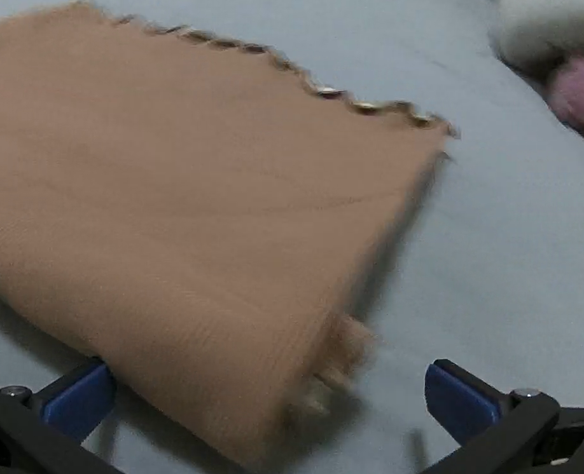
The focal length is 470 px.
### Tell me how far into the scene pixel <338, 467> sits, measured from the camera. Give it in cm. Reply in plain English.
The camera is separated from pixel <338, 467> by 14.4 cm.

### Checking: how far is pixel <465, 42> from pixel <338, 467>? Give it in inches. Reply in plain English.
The vector from pixel <465, 42> to pixel <338, 467> has a length of 20.5 in.

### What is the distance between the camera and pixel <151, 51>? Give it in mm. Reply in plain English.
Along the camera's viewing axis, pixel <151, 51> is 322 mm out.

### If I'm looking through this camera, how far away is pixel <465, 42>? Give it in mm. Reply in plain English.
The camera is separated from pixel <465, 42> by 516 mm.

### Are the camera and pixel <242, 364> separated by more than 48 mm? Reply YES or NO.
YES.

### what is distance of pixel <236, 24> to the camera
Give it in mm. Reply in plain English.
Measured from the camera, pixel <236, 24> is 411 mm away.

